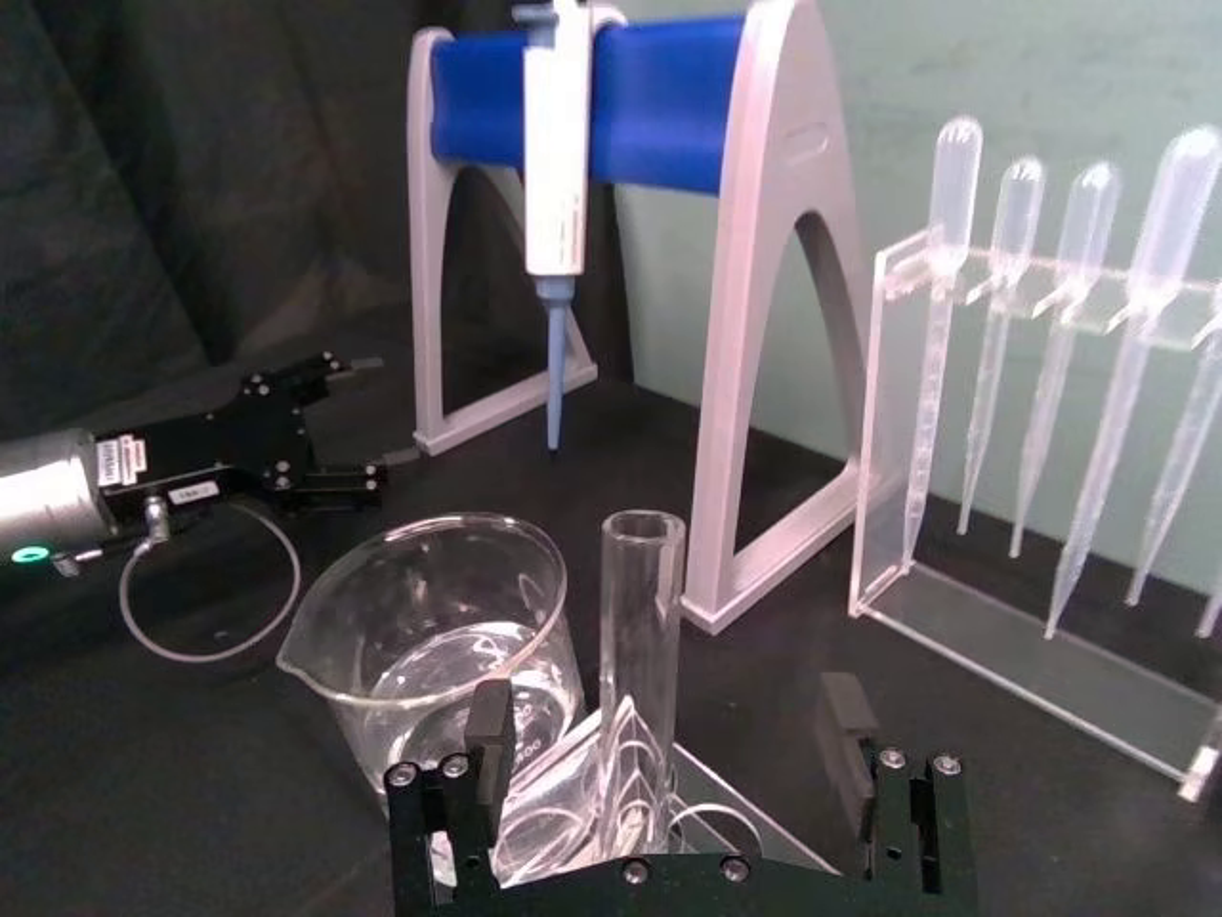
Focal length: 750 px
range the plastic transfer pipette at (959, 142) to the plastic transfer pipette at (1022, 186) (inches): 1.0
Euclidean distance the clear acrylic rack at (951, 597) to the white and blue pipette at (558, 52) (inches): 12.7
